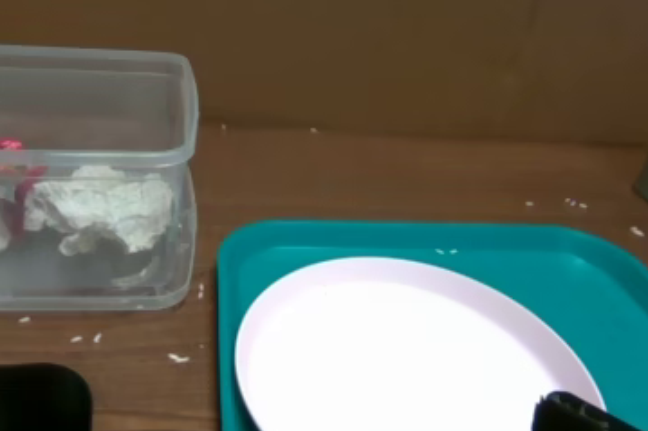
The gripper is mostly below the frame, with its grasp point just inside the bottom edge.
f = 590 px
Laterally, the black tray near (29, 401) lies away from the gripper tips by four inches left.
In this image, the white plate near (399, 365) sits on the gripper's right.
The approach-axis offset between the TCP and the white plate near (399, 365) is seven inches.
